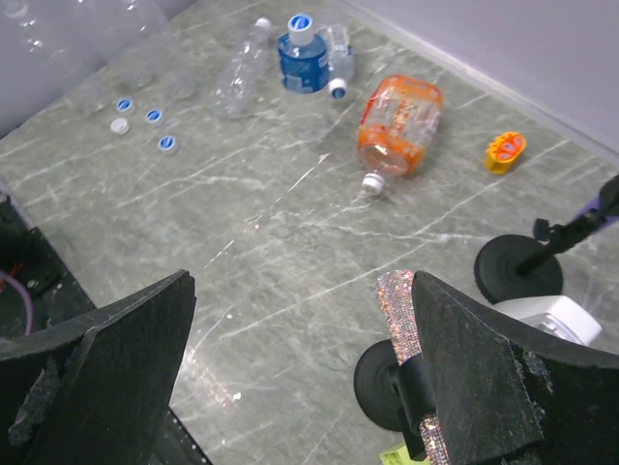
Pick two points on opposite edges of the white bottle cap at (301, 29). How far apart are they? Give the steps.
Physical span ≈ 3.0 cm
Edges: (289, 31), (313, 28)
Span in pixels = √((313 - 289)² + (31 - 28)²) = 24 px
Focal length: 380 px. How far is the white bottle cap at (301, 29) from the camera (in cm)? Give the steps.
Distance from the camera = focal length · physical span / span in pixels = 380 · 3.0 / 24 = 47.5 cm
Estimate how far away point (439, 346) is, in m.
0.116
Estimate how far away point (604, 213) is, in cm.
35.0
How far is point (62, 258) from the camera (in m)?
0.604
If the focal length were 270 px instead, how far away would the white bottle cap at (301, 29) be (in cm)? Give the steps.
Distance from the camera = focal length · physical span / span in pixels = 270 · 3.0 / 24 = 33.8 cm
